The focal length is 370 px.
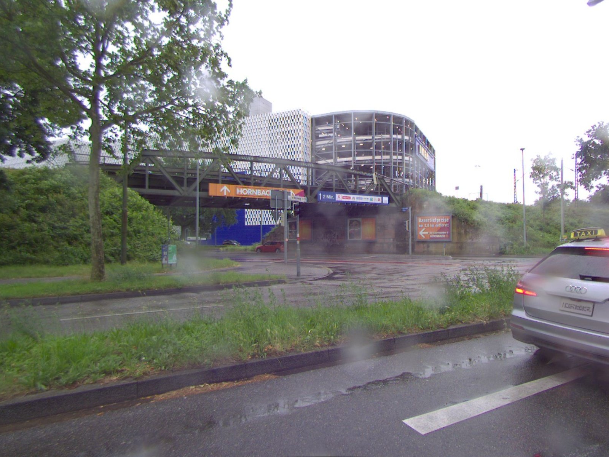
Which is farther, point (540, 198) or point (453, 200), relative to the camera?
point (540, 198)

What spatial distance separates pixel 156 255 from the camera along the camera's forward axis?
865 inches

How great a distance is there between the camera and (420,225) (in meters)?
40.3

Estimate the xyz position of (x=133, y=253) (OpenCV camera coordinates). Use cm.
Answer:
(-963, 138, 2187)

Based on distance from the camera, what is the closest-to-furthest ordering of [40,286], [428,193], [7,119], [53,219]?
[40,286]
[7,119]
[53,219]
[428,193]

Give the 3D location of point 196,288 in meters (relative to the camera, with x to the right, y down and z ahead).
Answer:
(-3.33, 1.79, 11.91)

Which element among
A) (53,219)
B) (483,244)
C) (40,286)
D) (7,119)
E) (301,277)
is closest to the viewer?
(40,286)

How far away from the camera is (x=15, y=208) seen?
23295 mm

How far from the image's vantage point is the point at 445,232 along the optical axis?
39011 mm

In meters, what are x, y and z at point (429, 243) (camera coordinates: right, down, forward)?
(13.65, 1.60, 39.92)

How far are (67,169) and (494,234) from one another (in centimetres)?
3734

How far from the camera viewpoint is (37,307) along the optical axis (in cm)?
981

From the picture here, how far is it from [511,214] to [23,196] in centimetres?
4510

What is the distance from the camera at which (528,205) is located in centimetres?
4998

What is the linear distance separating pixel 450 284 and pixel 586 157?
64.8 meters

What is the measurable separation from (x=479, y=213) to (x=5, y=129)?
3928cm

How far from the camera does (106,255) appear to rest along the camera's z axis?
68.7 ft

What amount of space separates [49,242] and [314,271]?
47.9 feet

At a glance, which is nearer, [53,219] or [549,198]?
[53,219]

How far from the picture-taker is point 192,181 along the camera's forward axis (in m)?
32.4

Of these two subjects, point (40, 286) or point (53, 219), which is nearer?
point (40, 286)

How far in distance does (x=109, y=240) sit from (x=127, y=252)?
52.5 inches

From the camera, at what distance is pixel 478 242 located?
123 feet
